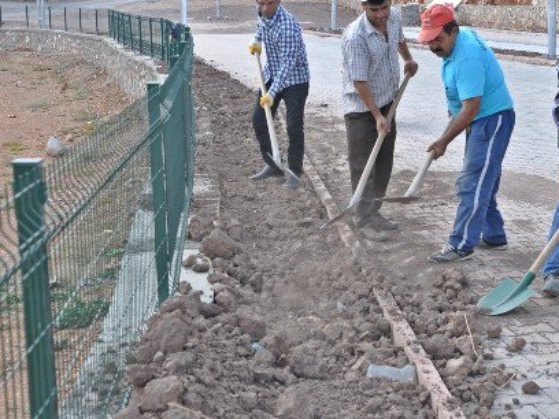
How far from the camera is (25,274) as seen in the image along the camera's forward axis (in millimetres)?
3022

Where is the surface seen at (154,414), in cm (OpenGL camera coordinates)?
(-51, -83, -442)

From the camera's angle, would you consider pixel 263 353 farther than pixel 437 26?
No

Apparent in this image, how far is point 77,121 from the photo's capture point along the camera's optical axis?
61.8 feet

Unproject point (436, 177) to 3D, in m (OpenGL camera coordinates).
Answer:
(1.46, 0.30, -10.02)

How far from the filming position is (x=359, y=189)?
7776 mm

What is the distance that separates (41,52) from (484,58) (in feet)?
92.5

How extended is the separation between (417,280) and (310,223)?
1694 millimetres

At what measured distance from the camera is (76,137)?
16.3 meters

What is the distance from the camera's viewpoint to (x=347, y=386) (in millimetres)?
5228

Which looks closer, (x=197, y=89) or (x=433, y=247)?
(x=433, y=247)

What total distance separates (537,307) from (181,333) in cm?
225

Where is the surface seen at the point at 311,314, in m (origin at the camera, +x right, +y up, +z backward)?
(0.19, -0.62, -6.44)

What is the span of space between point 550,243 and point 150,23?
17198mm

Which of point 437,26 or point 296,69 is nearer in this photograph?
point 437,26

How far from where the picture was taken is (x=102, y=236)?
4645 mm

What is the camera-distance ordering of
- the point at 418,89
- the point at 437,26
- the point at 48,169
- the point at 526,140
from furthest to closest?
1. the point at 418,89
2. the point at 526,140
3. the point at 437,26
4. the point at 48,169

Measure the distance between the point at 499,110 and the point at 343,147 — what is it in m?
5.12

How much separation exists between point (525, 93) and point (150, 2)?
41035 mm

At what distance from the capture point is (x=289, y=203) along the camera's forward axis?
914 cm

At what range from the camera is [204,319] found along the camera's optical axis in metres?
5.74

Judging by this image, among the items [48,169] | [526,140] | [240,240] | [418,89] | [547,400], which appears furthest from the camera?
[418,89]

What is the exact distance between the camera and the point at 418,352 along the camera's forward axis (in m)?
5.36
